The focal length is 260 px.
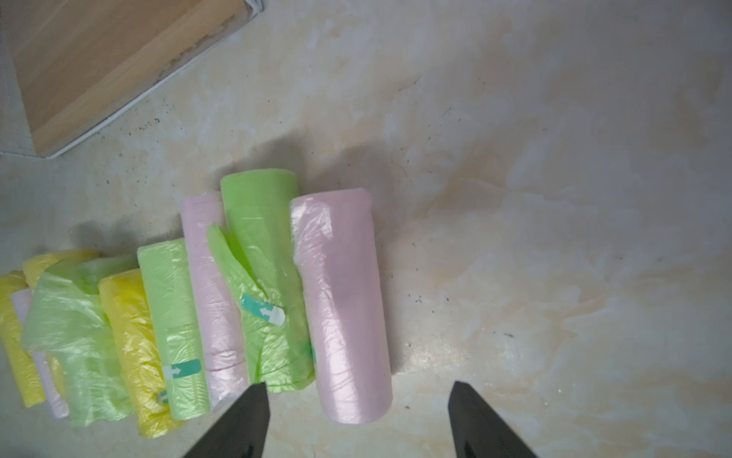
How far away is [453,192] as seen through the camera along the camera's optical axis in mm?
158

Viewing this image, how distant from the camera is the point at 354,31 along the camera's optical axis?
16.7cm

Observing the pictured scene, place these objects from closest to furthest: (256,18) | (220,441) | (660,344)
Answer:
(220,441) → (660,344) → (256,18)

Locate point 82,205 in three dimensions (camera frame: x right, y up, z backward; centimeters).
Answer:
(-31.3, 4.0, -28.7)

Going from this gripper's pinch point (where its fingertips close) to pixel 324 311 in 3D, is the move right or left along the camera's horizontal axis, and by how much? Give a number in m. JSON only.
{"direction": "left", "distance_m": 0.022}

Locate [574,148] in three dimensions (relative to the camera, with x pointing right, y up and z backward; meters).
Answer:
(0.113, 0.047, -0.136)

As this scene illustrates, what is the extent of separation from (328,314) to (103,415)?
0.774 ft

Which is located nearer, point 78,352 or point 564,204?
point 564,204

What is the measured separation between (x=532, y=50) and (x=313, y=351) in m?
0.201

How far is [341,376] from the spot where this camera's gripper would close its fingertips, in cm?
5.9

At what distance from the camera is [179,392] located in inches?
7.61

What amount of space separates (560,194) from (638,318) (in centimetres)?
7.2

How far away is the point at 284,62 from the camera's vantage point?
186mm

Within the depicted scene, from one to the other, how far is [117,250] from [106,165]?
83 millimetres

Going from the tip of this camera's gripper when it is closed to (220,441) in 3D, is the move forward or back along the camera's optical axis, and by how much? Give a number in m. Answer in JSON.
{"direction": "back", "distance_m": 0.033}

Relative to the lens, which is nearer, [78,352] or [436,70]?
[436,70]

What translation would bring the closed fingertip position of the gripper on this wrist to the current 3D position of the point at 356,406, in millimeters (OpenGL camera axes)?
(-3, -38, -55)

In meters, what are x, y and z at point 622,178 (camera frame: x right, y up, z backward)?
(0.134, 0.031, -0.131)

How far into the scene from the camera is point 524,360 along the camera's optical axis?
0.156 meters

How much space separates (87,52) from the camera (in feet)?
0.740

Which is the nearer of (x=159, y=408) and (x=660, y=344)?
(x=660, y=344)

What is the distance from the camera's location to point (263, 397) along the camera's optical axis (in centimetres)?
8.3

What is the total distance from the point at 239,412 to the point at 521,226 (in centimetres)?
15.7

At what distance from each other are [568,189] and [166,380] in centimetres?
29.6

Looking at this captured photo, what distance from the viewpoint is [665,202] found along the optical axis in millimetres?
127

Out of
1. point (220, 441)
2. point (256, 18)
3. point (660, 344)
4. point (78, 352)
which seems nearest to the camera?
point (220, 441)

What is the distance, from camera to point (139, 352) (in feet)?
0.675
